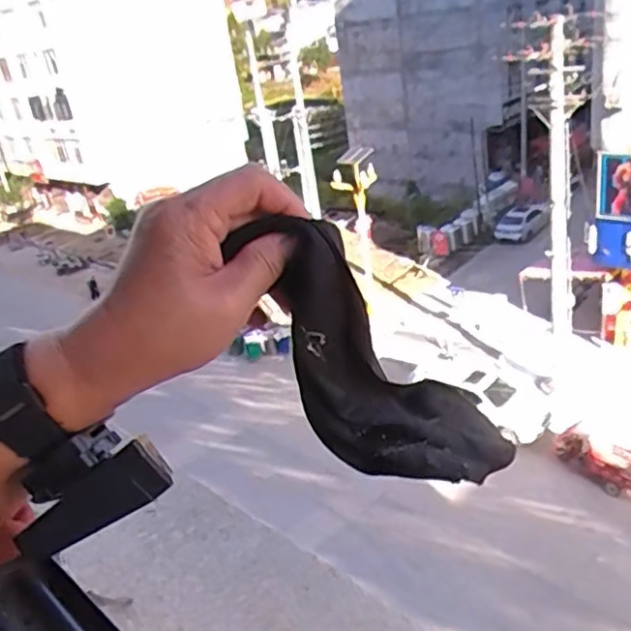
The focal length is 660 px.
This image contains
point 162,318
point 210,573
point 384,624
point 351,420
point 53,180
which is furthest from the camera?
point 210,573

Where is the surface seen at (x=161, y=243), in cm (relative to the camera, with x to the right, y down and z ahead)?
(-6.6, -3.1, 28.5)

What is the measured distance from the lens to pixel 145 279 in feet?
0.93

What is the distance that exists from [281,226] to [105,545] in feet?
1.03

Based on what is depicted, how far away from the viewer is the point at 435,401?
1.255 ft

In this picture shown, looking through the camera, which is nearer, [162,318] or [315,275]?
[162,318]

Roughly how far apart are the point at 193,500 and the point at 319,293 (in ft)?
0.91

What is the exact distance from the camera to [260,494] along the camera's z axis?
1.799 feet

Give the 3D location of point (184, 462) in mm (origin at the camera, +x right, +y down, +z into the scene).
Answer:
(-104, 117, 529)

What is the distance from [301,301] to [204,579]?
0.788 ft

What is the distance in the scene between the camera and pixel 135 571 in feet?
1.55

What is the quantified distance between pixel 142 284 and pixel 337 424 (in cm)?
12.5

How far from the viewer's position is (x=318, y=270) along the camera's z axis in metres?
0.34

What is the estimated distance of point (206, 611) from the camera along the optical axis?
44.0 centimetres

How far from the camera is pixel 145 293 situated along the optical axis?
0.904 ft

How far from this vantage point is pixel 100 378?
0.934 feet

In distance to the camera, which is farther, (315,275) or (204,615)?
(204,615)

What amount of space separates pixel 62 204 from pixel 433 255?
19.7cm

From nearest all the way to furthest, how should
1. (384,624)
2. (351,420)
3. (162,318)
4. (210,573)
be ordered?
(162,318)
(351,420)
(384,624)
(210,573)

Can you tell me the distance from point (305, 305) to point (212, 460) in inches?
9.43

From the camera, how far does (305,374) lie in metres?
0.34

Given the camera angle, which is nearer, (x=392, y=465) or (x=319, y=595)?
(x=392, y=465)

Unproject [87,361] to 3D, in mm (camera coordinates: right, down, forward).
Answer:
(-96, 19, 280)
